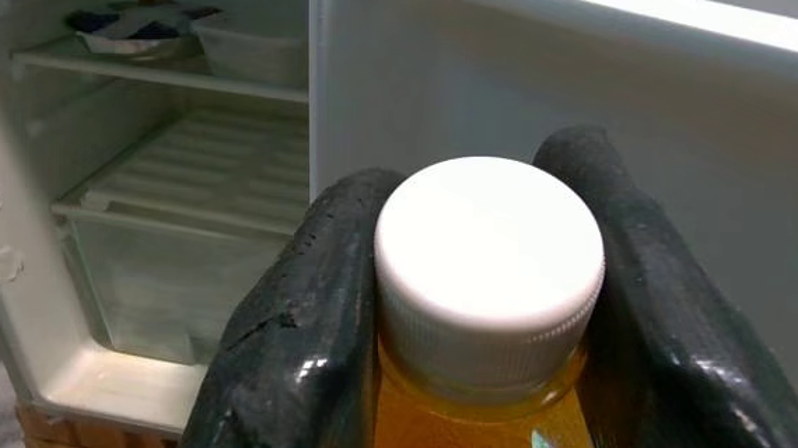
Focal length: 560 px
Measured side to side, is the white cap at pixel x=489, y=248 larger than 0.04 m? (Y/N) N
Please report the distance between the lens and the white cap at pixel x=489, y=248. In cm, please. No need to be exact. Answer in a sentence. The distance from the camera to the white cap at pixel x=489, y=248 is 7 cm.
